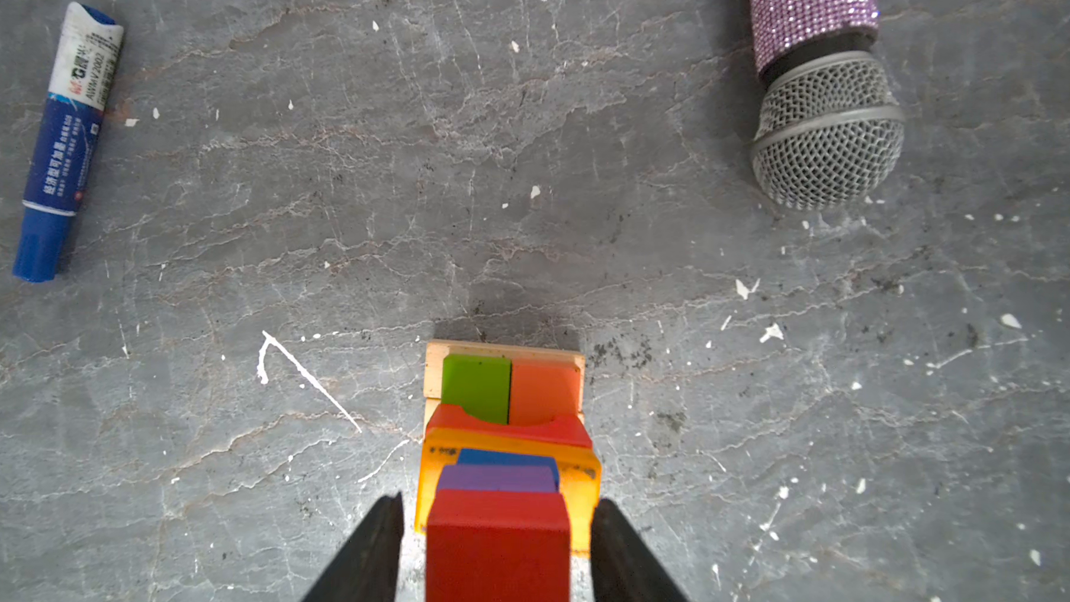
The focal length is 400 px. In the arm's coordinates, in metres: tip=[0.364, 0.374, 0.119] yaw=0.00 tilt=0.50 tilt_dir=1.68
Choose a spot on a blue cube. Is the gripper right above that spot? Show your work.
Blue cube: pixel (505, 456)
Going straight down, the gripper lands at: (491, 515)
Offset right in the image: about 0.002 m
Offset up in the image: about 0.003 m
Image right, in the arm's axes = (cos(yaw), sin(yaw)) = (cos(0.00), sin(0.00)) = (1.000, 0.000)
Image up, in the arm's axes = (-sin(yaw), cos(yaw)) = (0.000, 1.000)
Move = offset right * image right + offset up * image up = 0.002 * (1.000, 0.000) + 0.003 * (0.000, 1.000) = (0.002, 0.003) m
Target = tip + move = (0.364, 0.374) + (0.002, 0.003) = (0.366, 0.377) m
Length of the move = sqrt(0.002^2 + 0.003^2) = 0.004 m
Lined up (within 0.02 m)? 0.004 < 0.02, so yes
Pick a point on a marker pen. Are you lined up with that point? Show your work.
Marker pen: pixel (68, 143)
Going straight down, the gripper lands at: (491, 515)
Offset right in the image: about -0.214 m
Offset up in the image: about 0.122 m
Image right, in the arm's axes = (cos(yaw), sin(yaw)) = (cos(0.00), sin(0.00)) = (1.000, 0.000)
Image up, in the arm's axes = (-sin(yaw), cos(yaw)) = (0.000, 1.000)
Move = offset right * image right + offset up * image up = -0.214 * (1.000, 0.000) + 0.122 * (0.000, 1.000) = (-0.214, 0.122) m
Target = tip + move = (0.364, 0.374) + (-0.214, 0.122) = (0.150, 0.496) m
Length of the move = sqrt((-0.214)^2 + 0.122^2) = 0.246 m
Lined up (within 0.02 m)? 0.246 >= 0.02, so no
